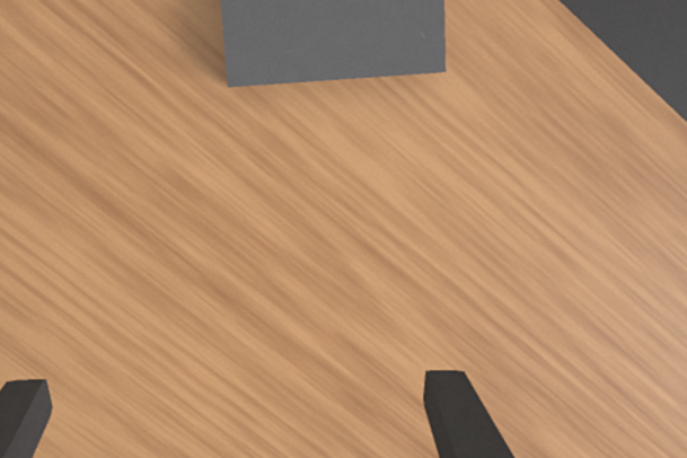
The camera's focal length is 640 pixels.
What is the remaining forward travel for the fingers to reach the spot at pixel (x=263, y=248)? Roughly is fine.
Answer: The axial distance from the jaws to the spot at pixel (x=263, y=248) is 6 cm.
Please say whether the spot at pixel (x=20, y=212) lies to the right of the robot's hand.
Answer: No
depth from camera for the spot at pixel (x=20, y=212)
Roughly is fine.
Answer: In this image, the depth of the spot at pixel (x=20, y=212) is roughly 17 cm.
